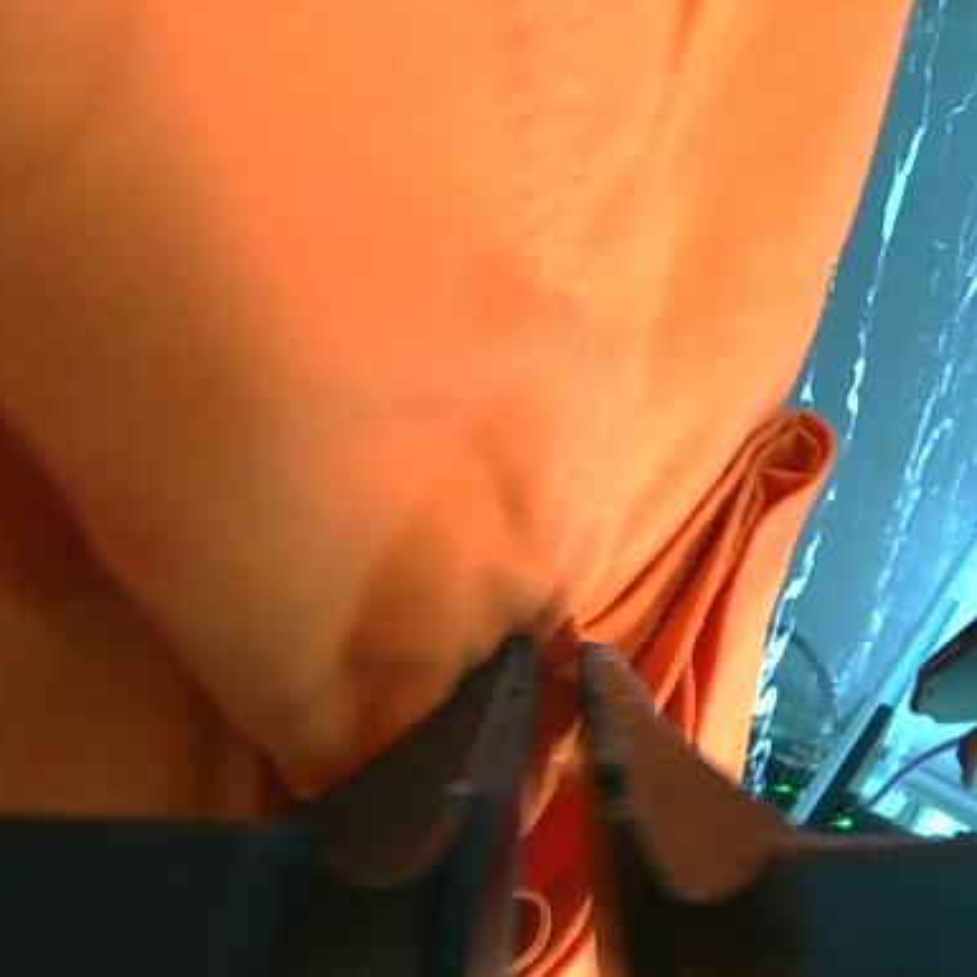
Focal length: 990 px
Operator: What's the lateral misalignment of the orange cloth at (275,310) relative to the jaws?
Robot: 2.2 cm left, roughly.
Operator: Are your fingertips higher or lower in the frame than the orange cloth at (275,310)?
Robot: In the frame, the fingertips appear lower than the orange cloth at (275,310).
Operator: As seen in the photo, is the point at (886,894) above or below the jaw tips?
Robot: The point at (886,894) appears below the jaw tips in the photo.
